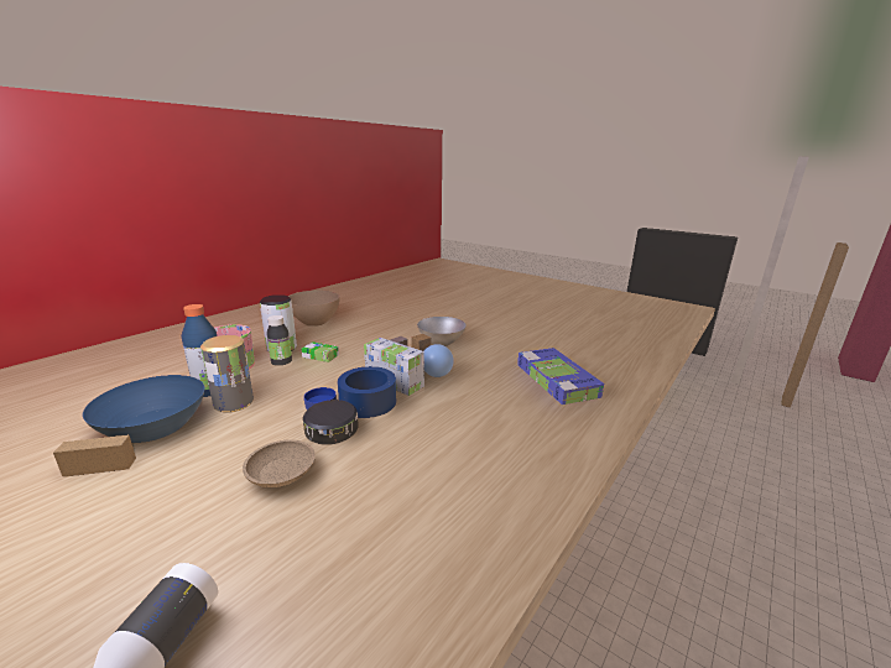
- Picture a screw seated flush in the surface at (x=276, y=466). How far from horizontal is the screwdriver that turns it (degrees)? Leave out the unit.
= 89
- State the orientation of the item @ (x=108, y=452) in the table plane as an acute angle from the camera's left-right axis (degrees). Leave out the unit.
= 13
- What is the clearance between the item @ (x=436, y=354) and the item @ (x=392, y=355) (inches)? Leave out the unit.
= 0.8
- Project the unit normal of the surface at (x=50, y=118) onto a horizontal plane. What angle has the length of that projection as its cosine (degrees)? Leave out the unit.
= 0
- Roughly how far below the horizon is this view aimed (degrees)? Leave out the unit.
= 22
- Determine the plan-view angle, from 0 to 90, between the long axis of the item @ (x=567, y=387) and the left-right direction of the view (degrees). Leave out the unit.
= 71
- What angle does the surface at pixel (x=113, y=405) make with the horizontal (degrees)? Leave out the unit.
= 57
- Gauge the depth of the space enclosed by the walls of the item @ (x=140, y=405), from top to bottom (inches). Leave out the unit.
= 1.9
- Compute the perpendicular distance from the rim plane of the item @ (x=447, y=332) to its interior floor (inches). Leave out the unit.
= 1.7
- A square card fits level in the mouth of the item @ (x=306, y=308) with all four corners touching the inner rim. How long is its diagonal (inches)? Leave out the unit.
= 5.1
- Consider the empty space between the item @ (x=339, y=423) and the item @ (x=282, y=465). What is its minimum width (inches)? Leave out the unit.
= 1.0
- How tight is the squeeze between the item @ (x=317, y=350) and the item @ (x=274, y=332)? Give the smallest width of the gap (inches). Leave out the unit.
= 0.9
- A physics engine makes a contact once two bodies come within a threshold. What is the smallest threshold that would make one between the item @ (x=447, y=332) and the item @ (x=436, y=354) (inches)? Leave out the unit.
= 3.2
